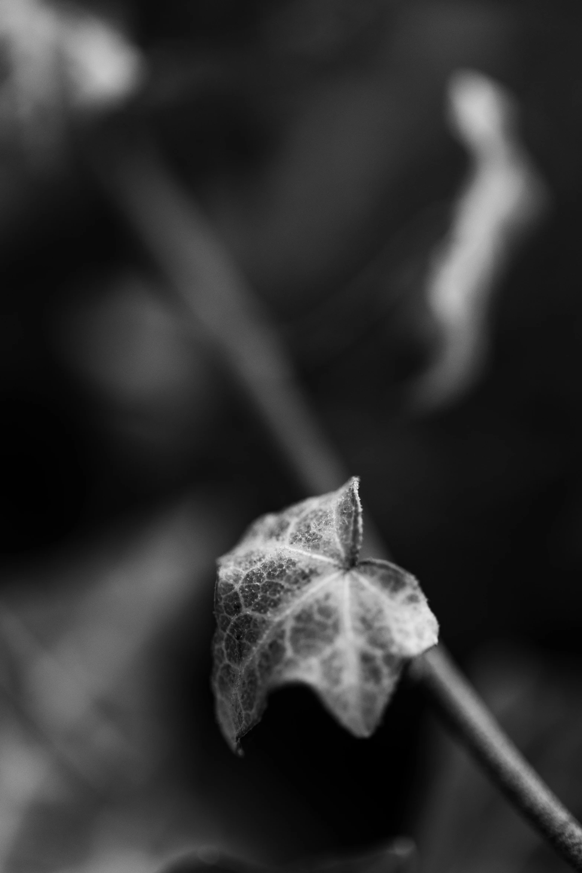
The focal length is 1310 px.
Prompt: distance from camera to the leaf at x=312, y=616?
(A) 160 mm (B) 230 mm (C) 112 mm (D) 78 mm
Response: C

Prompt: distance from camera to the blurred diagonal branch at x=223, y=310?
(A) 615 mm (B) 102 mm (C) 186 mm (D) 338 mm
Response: C

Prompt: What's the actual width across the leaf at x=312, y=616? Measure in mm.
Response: 25 mm

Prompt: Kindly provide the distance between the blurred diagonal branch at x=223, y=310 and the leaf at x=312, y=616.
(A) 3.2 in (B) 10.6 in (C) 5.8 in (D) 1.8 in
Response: A

